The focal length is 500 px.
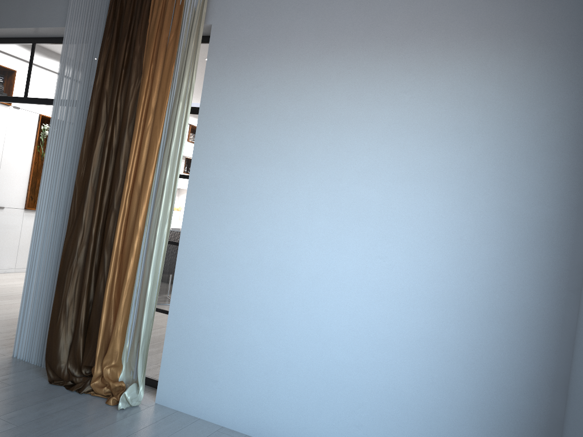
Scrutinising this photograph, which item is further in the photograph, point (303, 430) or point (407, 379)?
point (303, 430)

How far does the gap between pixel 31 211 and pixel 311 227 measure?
19.7 ft

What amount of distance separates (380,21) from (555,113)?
3.77 ft

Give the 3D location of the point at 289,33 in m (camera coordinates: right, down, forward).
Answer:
(-0.01, -1.14, 3.34)

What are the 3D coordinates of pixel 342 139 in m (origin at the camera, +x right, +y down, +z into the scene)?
(0.32, -0.41, 3.14)

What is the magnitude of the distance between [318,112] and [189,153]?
45.6 inches

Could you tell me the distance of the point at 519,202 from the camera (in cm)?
272

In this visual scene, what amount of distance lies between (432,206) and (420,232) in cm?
16

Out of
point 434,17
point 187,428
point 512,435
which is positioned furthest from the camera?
point 187,428

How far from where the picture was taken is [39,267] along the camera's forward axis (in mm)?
3999

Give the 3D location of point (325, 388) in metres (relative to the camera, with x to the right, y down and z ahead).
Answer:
(0.21, 1.11, 3.07)

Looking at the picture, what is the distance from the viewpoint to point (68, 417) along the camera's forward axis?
3119 mm

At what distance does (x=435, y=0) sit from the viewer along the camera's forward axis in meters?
2.98

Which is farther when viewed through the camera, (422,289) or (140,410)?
(140,410)

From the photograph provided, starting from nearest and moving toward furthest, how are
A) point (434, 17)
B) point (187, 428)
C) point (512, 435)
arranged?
point (512, 435)
point (434, 17)
point (187, 428)

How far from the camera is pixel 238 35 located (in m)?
3.50

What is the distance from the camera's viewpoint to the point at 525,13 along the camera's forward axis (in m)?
2.78

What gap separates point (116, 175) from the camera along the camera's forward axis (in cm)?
367

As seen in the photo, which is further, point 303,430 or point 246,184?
point 246,184

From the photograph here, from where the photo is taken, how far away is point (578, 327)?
98.8 inches

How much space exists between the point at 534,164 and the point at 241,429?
2.40 meters

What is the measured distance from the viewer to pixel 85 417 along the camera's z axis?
315 centimetres

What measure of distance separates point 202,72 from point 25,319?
240cm
